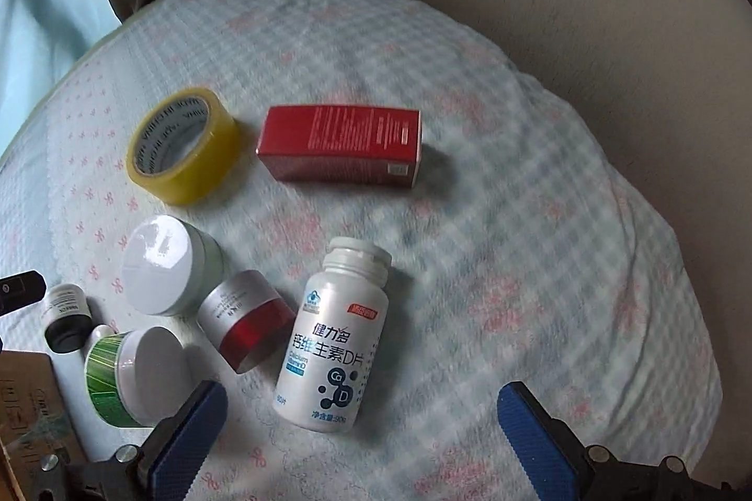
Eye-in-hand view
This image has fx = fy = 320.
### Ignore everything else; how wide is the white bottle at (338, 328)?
48 mm

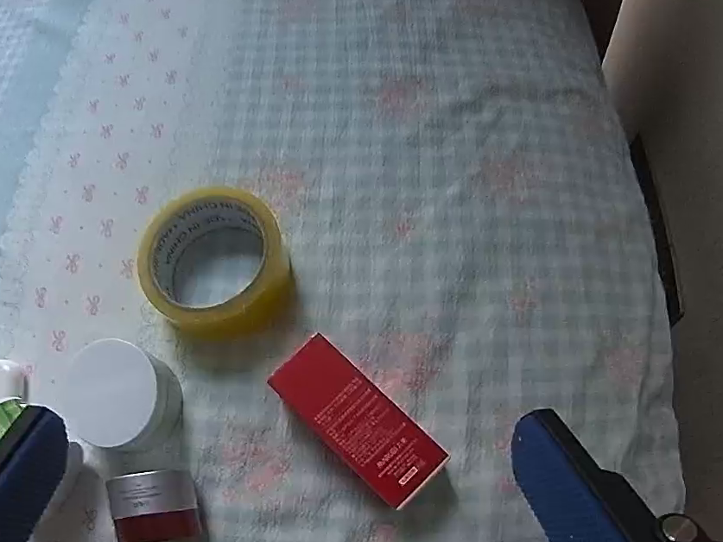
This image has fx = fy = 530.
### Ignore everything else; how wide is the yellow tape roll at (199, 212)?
91 mm

